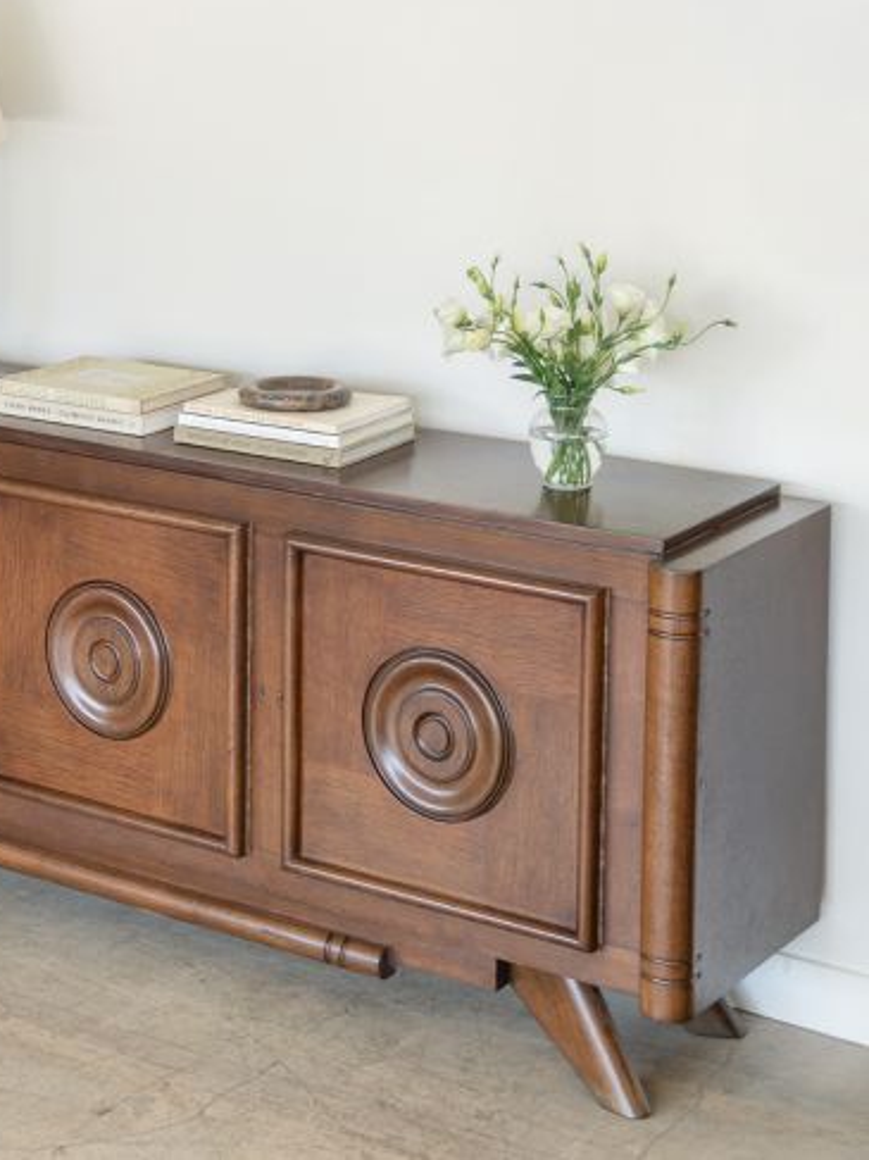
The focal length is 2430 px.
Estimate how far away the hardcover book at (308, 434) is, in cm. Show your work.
Edge pixels: (178, 424), (414, 426)
Real span ≈ 29.7 cm
Span in pixels = sqrt((414 - 178)^2 + (426 - 424)^2) = 236 px
Distance = focal length * real span / span in pixels = 2430 * 29.7 / 236 = 305.8 cm
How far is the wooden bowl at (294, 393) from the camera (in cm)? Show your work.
Edge pixels: (239, 393), (350, 393)
Real span ≈ 14.3 cm
Span in pixels = 350 - 239 = 111 px
Distance = focal length * real span / span in pixels = 2430 * 14.3 / 111 = 313.1 cm
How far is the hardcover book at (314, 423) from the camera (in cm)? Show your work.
Edge pixels: (179, 413), (411, 415)
Real span ≈ 29.4 cm
Span in pixels = sqrt((411 - 179)^2 + (415 - 413)^2) = 232 px
Distance = focal length * real span / span in pixels = 2430 * 29.4 / 232 = 307.9 cm
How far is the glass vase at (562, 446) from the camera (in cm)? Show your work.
Edge pixels: (567, 405), (567, 493)
Real span ≈ 10.5 cm
Span in pixels = 493 - 405 = 88 px
Distance = focal length * real span / span in pixels = 2430 * 10.5 / 88 = 289.9 cm
